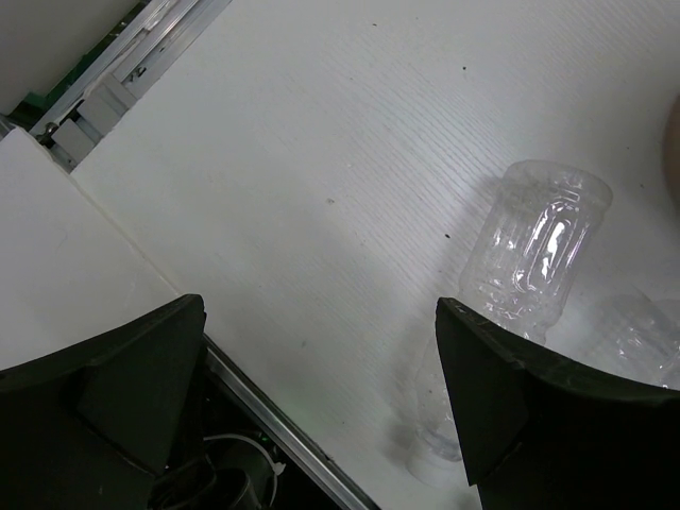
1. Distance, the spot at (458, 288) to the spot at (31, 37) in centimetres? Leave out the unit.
37.1
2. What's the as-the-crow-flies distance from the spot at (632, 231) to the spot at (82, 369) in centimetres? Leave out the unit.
33.6
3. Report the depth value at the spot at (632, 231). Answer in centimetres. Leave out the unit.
28.9
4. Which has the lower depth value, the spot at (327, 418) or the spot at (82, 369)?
spot at (82, 369)
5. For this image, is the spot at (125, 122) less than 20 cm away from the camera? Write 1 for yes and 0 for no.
0
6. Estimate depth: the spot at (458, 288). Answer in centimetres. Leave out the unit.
29.7
